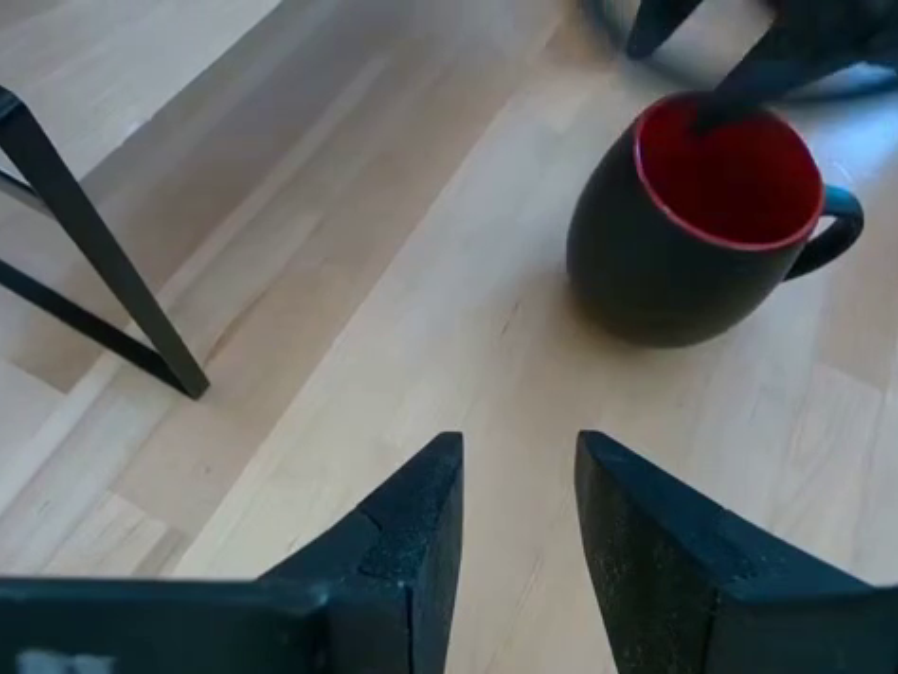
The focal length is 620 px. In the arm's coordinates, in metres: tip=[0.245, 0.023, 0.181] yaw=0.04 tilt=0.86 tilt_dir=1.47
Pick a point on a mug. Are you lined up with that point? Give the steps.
Mug: at (705, 205)
Going straight down, the gripper lands at: (419, 591)
Error right in the picture ≈ 0.132 m
Error up in the picture ≈ 0.175 m
Picture right, in the arm's axes = (cos(yaw), sin(yaw)) = (cos(0.04), sin(0.04)) = (0.999, 0.040)
Picture up, in the arm's axes = (-sin(yaw), cos(yaw)) = (-0.040, 0.999)
Move = error right * picture right + error up * picture up = 0.132 * (0.999, 0.040) + 0.175 * (-0.040, 0.999) = (0.125, 0.180) m
New position = tip + move = (0.245, 0.023) + (0.125, 0.180) = (0.370, 0.203) m
Distance to move = sqrt(0.125^2 + 0.180^2) = 0.219 m
Lined up (within 0.02 m)? 0.219 >= 0.02, so no
